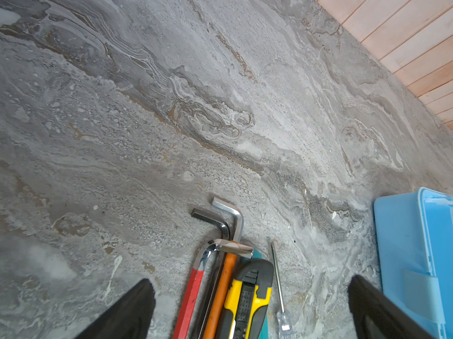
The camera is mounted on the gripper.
In the eye-in-hand camera, how far vertically is the thin screwdriver near (286, 333) from the gripper's approach line? Report lengths in centimetres. Positive means up. -> -16.1
Figure out whether the thin screwdriver near (286, 333) lies left or right of the hand. -> right
Quick check: fingertips to the thin screwdriver near (286, 333), along the approach axis, how far? Report lengths in centimetres. -> 6.3
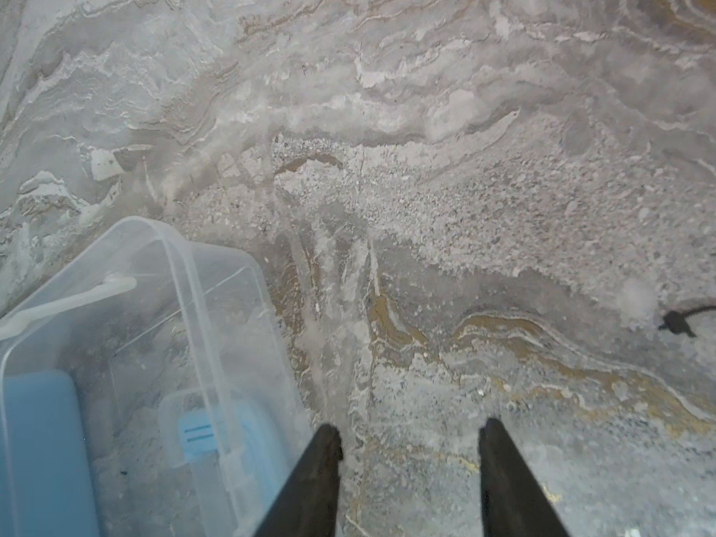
In the eye-in-hand camera, how far vertically is the small black scrap near (676, 324) from the gripper's approach line? Report lengths in centimetres. Count up as positive. -> 0.6
Figure out whether the small black scrap near (676, 324) lies left or right of the hand. -> right
Quick check: fingertips to the small black scrap near (676, 324), along the approach axis, how far? Report lengths in centimetres. -> 3.3
